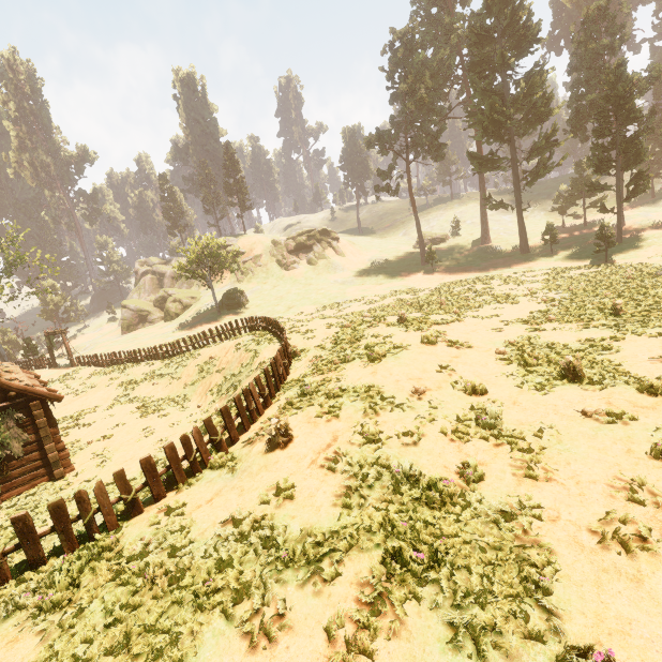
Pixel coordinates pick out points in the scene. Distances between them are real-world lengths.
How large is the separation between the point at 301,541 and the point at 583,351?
11.8 m

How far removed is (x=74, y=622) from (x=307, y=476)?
15.0 ft

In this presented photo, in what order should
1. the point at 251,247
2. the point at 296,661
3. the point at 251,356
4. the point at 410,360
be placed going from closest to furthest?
1. the point at 296,661
2. the point at 410,360
3. the point at 251,356
4. the point at 251,247

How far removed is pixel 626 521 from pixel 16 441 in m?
18.9

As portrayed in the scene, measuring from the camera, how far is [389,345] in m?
14.0

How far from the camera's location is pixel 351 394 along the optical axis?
35.1 ft

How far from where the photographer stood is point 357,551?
608cm

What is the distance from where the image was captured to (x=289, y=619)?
508cm

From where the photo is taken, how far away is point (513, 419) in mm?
9032

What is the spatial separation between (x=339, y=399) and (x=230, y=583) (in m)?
5.65

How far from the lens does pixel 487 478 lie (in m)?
7.18

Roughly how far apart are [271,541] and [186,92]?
99.7m

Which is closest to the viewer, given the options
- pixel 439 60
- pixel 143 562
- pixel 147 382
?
pixel 143 562

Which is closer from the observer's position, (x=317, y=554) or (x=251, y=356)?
(x=317, y=554)

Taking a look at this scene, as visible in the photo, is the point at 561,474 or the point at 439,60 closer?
the point at 561,474

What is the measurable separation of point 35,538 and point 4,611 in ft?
4.43

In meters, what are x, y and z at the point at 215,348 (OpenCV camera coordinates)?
(-8.19, 1.24, 24.37)

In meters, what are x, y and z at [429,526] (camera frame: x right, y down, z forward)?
(1.78, 3.54, 6.24)

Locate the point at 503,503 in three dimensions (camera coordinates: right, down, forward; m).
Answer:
(3.23, 3.23, 6.42)

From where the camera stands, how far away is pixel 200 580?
5911mm

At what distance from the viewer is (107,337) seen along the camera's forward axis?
55.4 metres

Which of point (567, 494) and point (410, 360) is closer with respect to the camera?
point (567, 494)

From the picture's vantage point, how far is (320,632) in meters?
4.92
